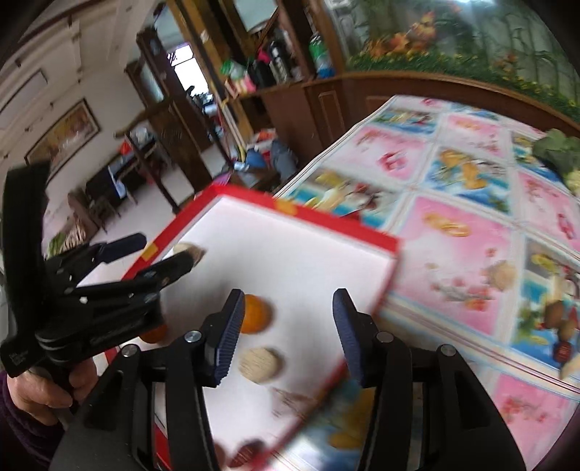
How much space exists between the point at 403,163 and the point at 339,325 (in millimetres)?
266

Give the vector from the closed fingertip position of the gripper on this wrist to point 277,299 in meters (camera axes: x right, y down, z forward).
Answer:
(-0.010, 0.016, 0.060)

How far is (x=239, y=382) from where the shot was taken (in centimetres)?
14.7

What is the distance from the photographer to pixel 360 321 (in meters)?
0.089

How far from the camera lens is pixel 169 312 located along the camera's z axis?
0.208m

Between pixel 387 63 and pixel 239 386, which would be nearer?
pixel 239 386

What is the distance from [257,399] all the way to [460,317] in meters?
0.169

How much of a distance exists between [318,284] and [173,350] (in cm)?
13.9

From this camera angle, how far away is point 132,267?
9.41 inches

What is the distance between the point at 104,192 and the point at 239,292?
4400 millimetres

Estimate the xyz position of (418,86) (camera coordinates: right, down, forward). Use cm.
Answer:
(67.2, -78.7, 79.7)

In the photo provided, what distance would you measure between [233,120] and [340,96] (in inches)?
42.64

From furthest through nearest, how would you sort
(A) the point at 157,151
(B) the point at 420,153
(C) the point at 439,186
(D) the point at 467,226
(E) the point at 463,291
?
(A) the point at 157,151
(B) the point at 420,153
(C) the point at 439,186
(D) the point at 467,226
(E) the point at 463,291

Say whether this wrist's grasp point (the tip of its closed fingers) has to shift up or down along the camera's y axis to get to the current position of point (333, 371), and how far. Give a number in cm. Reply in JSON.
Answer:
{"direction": "down", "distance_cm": 5.9}

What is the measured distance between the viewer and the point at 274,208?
0.828 feet

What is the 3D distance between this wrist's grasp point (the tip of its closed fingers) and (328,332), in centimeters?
5.5

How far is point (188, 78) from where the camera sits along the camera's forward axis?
3.071 m

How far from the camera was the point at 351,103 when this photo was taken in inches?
46.61

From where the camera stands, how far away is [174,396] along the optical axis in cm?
4.7

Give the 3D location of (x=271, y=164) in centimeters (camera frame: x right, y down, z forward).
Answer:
(-12.2, -56.6, 162.5)

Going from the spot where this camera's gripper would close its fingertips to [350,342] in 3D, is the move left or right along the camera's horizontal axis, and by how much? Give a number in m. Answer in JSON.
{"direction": "right", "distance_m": 0.025}

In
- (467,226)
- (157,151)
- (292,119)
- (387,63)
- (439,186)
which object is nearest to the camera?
(467,226)

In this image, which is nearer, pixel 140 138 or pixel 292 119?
pixel 292 119

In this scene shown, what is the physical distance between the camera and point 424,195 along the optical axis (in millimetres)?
223

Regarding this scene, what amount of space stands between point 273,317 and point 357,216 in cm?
14.0

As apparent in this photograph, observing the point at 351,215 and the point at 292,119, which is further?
the point at 292,119

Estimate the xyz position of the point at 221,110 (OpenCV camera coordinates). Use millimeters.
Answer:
(-607, -1189, 1752)
